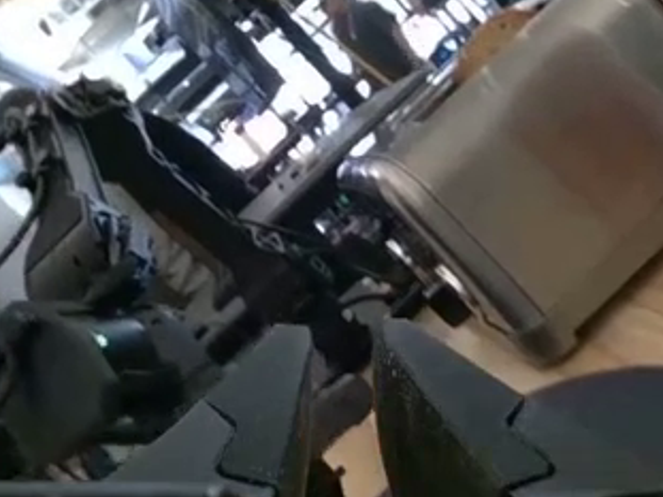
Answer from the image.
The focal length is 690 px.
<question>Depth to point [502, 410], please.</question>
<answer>7.4 centimeters.</answer>
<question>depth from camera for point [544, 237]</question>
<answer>49.6 centimeters.</answer>
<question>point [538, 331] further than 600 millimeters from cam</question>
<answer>No.</answer>
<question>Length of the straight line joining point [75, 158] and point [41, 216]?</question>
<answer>5.5 centimeters.</answer>
